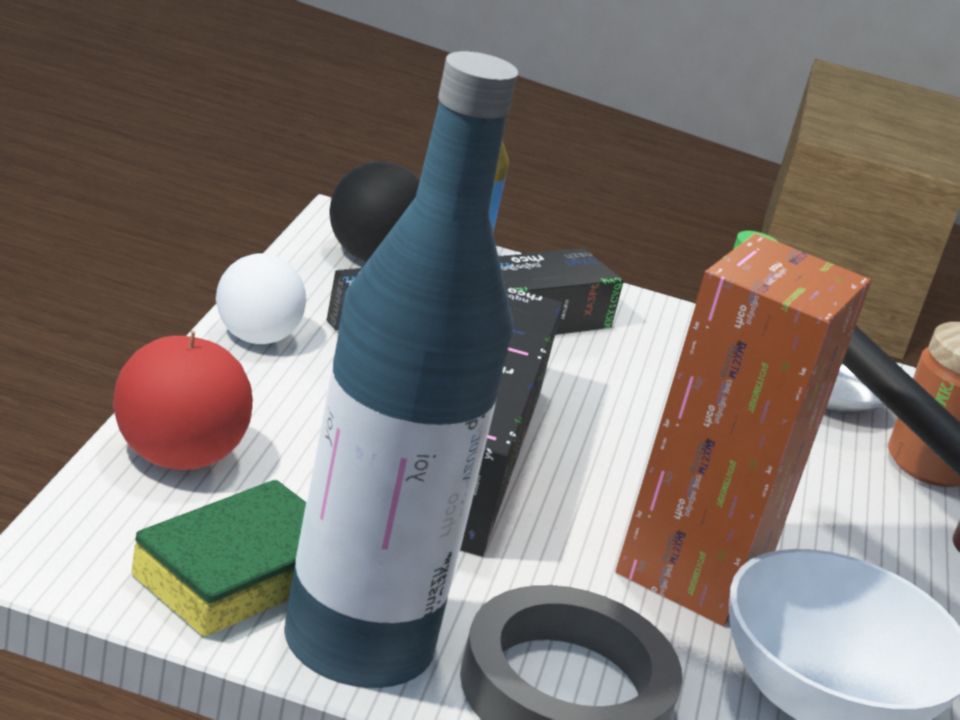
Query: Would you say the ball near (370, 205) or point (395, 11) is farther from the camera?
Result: Point (395, 11).
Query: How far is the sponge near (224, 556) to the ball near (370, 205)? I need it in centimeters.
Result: 39.2 cm.
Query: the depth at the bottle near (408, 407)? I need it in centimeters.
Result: 71.0 cm.
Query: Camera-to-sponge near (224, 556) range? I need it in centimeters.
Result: 80.7 cm.
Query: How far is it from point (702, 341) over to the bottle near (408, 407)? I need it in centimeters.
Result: 19.2 cm.
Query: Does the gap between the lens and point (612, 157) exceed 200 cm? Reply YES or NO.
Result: YES.
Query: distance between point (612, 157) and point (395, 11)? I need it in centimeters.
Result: 80.5 cm.
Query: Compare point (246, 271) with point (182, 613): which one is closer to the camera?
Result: Point (182, 613).
